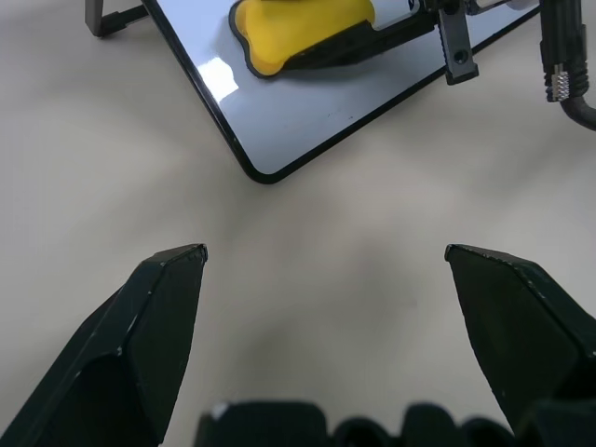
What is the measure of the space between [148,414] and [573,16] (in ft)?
0.578

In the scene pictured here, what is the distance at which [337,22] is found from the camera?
0.160 metres

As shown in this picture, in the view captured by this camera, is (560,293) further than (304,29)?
No

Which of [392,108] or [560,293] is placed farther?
[392,108]

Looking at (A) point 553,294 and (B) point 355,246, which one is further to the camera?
(B) point 355,246

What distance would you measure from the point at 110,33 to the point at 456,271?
20.4 cm

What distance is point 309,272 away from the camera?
0.153 metres

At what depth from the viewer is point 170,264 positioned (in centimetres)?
7.8

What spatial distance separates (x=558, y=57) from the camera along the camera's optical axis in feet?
0.436

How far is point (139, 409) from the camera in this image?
63mm

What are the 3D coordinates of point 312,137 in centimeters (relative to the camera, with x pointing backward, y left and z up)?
(-17.5, -0.7, 4.2)

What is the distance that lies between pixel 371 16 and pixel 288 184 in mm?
85

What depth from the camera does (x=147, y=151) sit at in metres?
0.171

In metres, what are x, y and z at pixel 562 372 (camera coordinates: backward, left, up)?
(-0.062, -0.045, -0.025)

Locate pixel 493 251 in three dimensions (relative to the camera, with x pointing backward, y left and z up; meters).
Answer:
(-0.091, -0.048, -0.007)

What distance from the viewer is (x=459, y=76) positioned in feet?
0.519

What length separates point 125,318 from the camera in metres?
0.063

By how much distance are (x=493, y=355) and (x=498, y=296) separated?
0.013 metres

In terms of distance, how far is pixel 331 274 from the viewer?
15.3 cm

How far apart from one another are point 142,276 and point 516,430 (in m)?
0.081

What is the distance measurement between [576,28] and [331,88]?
96 millimetres
